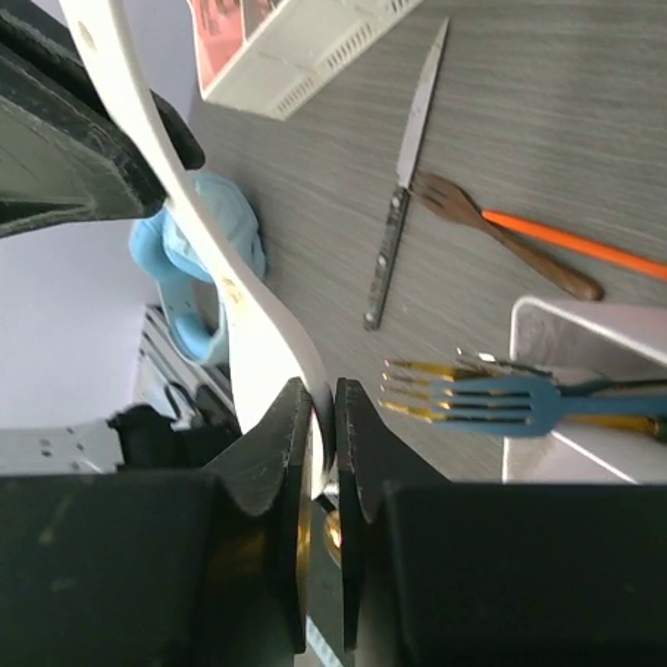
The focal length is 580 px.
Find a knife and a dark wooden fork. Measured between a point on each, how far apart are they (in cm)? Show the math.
Knife: at (431, 68), depth ≈ 41.5 cm
Dark wooden fork: at (441, 196), depth ≈ 40.7 cm
Gap in the image plane ≈ 9.5 cm
Depth gap = 41.5 - 40.7 = 0.8 cm
Distance = sqrt(gap in the image plane^2 + depth gap^2) = sqrt(9.5^2 + 0.8^2) = 9.5 cm
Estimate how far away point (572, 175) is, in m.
0.33
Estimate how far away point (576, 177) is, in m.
0.33
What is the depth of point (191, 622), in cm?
3.8
